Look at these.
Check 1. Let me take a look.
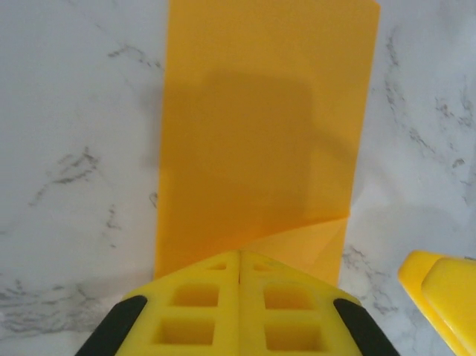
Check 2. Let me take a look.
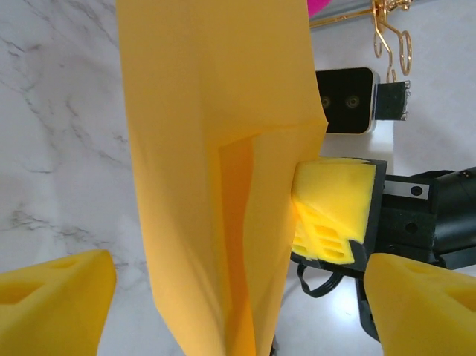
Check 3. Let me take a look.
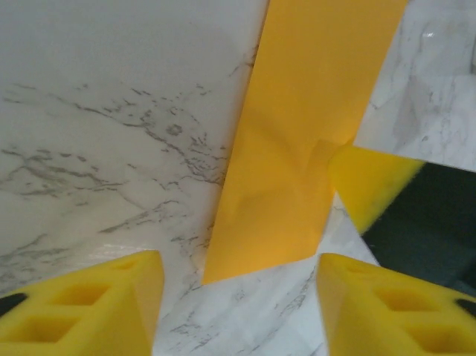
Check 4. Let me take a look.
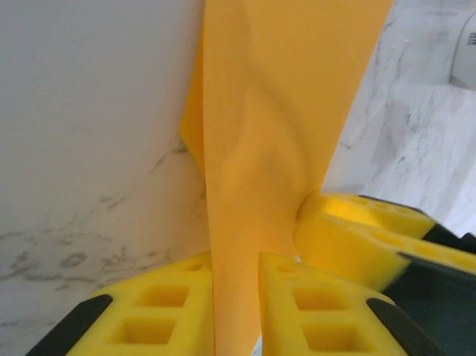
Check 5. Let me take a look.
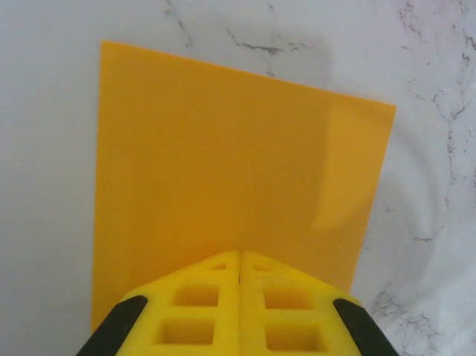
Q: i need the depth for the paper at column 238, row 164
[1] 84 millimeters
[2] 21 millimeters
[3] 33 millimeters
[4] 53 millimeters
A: 1
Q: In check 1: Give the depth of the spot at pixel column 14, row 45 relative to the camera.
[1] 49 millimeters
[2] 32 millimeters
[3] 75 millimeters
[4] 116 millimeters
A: 3
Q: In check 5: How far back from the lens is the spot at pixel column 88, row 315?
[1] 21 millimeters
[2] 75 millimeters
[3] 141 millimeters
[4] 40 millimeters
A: 2
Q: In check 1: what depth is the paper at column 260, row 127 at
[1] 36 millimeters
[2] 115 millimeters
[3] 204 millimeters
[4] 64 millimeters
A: 2
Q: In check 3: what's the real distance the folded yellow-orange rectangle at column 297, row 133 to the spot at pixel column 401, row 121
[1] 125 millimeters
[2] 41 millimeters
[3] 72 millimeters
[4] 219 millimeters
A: 1
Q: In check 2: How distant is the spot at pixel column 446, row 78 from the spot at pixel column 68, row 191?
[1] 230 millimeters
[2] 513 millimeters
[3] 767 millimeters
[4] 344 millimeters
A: 3
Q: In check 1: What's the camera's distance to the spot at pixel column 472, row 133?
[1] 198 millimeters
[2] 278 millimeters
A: 1
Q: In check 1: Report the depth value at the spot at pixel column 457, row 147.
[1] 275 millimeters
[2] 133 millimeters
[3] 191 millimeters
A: 3
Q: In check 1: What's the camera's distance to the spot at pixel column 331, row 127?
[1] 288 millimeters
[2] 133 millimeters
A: 2
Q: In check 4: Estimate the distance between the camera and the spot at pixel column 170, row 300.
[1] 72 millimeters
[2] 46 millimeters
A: 1
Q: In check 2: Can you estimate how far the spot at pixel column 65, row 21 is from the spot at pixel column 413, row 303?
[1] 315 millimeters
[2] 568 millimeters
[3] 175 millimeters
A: 1
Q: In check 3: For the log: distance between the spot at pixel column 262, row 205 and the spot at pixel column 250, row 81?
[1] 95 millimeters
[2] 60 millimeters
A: 2
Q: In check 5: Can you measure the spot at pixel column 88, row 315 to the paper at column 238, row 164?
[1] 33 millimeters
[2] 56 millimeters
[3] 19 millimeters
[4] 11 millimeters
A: 2
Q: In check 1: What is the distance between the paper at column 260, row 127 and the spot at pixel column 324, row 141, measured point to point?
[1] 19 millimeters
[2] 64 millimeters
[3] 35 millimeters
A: 3
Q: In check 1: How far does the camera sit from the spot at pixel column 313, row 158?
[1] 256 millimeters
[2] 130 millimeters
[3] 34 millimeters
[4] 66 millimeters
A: 2
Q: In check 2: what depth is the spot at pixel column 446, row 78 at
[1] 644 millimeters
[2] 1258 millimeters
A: 1
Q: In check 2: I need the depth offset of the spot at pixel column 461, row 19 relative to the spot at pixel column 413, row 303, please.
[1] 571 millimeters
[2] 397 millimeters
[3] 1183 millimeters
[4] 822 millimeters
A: 1
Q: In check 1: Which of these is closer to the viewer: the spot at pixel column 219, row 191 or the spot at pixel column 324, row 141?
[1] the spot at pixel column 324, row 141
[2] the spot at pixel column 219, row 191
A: 2
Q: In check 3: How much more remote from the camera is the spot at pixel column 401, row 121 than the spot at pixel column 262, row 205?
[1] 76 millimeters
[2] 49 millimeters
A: 1
